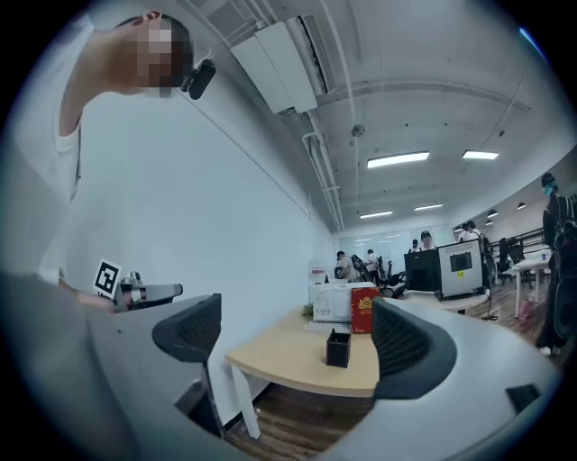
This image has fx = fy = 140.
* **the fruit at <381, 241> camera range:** no fruit in this image
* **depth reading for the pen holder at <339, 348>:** 0.42 m
